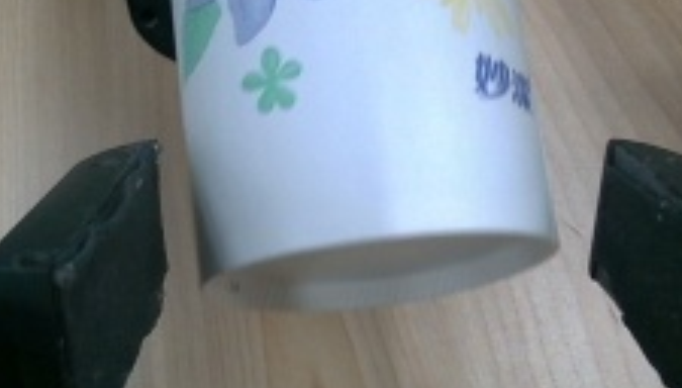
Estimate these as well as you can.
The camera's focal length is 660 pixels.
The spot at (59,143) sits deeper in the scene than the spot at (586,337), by 3.6 cm.
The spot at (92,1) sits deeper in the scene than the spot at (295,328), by 5.4 cm.
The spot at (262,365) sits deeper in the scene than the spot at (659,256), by 9.6 cm.
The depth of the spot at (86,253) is 7.0 cm.
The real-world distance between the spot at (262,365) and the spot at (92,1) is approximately 14.8 cm.
